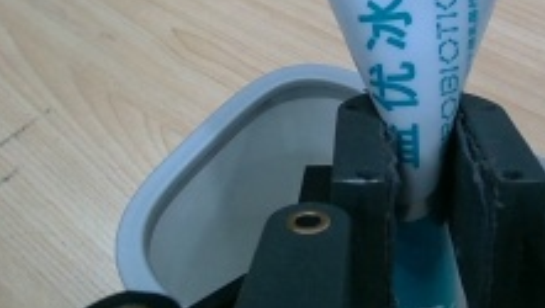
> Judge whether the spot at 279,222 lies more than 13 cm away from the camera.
No.
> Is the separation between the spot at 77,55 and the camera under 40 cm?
Yes.
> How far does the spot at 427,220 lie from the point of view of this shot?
9.4 cm.
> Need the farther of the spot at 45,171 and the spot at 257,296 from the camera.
The spot at 45,171.
